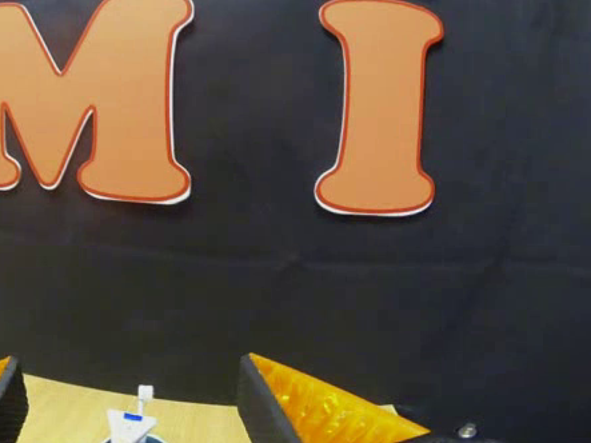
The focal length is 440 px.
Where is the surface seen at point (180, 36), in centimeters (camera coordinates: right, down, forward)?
(-13.6, -27.7, 50.3)

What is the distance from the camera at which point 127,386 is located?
2.100ft

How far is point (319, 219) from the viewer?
1.917ft

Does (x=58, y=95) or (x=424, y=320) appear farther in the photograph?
(x=424, y=320)

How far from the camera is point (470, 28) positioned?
53.6cm

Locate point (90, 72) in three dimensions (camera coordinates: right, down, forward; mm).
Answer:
(-268, -232, 499)

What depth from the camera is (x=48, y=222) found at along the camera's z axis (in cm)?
55.1

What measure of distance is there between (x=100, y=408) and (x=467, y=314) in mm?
610

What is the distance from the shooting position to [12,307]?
0.58 m

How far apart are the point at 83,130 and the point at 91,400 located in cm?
50.5

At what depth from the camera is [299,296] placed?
0.61 m

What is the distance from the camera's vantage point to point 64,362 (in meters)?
0.62

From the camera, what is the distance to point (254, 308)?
61.3cm

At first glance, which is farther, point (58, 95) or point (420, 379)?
point (420, 379)

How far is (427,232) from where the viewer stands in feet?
1.99

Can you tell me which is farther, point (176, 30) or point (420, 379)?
point (420, 379)

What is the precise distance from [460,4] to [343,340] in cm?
57.8

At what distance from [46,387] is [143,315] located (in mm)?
253

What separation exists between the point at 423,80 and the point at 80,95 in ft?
1.56

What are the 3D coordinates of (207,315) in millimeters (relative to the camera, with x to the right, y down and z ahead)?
(-122, 158, 610)

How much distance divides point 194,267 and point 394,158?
0.32 m
